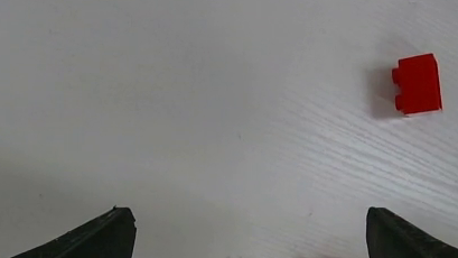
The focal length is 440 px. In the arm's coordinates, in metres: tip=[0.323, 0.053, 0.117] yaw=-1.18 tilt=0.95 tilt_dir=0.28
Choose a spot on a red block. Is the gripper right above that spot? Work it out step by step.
Red block: pixel (416, 77)
Where the gripper would land: (226, 207)
Offset right in the picture ~ 0.102 m
Offset up in the picture ~ 0.070 m
Picture right, in the arm's axes = (cos(yaw), sin(yaw)) = (cos(-1.18), sin(-1.18)) = (0.381, -0.925)
Picture up, in the arm's axes = (-sin(yaw), cos(yaw)) = (0.925, 0.381)
Move = offset right * picture right + offset up * picture up = 0.102 * (0.381, -0.925) + 0.070 * (0.925, 0.381) = (0.104, -0.068) m
New position = tip + move = (0.323, 0.053) + (0.104, -0.068) = (0.427, -0.015) m
Distance to move = sqrt(0.104**2 + (-0.068)**2) = 0.124 m
Lined up (within 0.02 m)? 0.124 >= 0.02, so no
